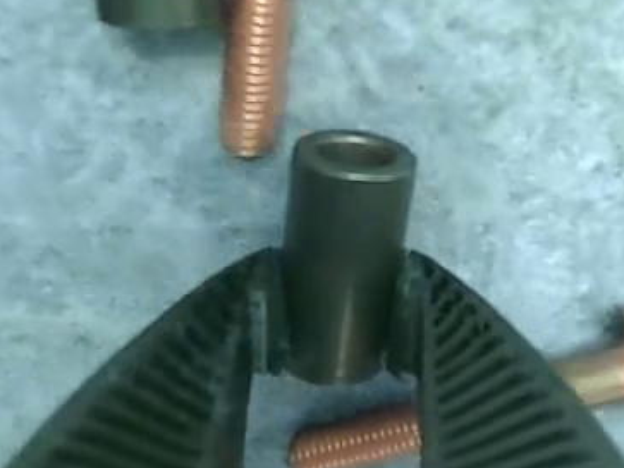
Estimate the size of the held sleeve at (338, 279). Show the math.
Physical size ≈ 3.7 cm
Edge pixels: (326, 382), (357, 131)
Size in pixels = √((357 - 326)² + (382 - 131)²) = 253 px
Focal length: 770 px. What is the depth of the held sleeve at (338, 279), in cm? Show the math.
Distance from the camera = focal length × physical size / size in pixels = 770 × 3.7 / 253 = 11.3 cm
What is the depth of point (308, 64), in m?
0.121
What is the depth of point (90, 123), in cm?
12.6
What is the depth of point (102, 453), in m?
0.079
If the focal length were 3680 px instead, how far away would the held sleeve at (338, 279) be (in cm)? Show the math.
Distance from the camera = focal length × physical size / size in pixels = 3680 × 3.7 / 253 = 53.8 cm
